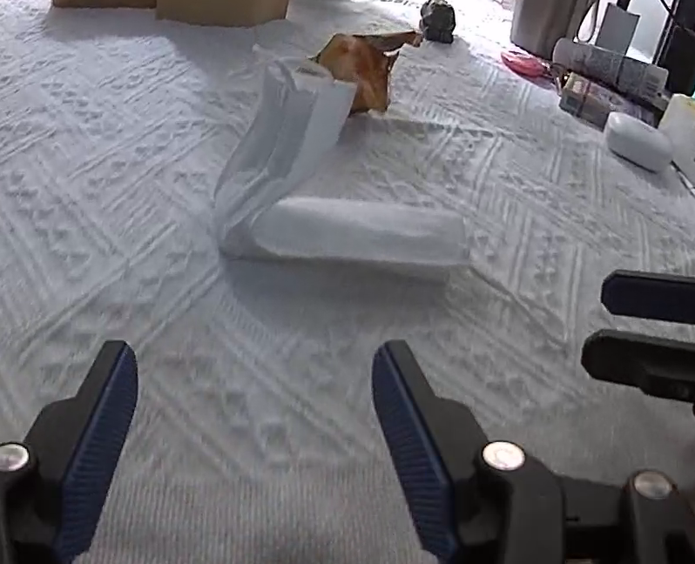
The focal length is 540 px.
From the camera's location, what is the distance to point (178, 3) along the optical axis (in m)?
0.395

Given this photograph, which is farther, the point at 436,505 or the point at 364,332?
the point at 364,332

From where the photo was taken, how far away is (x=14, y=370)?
150 mm

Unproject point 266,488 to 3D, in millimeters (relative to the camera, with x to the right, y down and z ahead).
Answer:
(-21, 61, 147)

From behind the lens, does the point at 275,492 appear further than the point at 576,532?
Yes

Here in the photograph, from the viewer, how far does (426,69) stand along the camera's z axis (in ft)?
1.357

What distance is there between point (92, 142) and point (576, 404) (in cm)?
26.0

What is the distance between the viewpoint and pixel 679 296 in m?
0.180

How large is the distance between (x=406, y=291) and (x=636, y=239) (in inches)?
6.48

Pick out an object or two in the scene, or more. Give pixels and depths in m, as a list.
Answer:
- white face mask (354, 233): 0.215 m
- crumpled brown wrapper (365, 65): 0.298 m

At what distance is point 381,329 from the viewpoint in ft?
0.663

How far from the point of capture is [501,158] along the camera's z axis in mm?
323

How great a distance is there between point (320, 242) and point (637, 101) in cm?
39.5

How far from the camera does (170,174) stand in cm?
24.4

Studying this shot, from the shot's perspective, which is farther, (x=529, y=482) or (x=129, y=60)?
(x=129, y=60)

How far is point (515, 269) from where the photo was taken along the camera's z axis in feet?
0.802

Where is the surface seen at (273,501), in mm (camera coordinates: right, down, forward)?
(-19, 64, 145)

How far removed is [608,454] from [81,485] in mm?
176
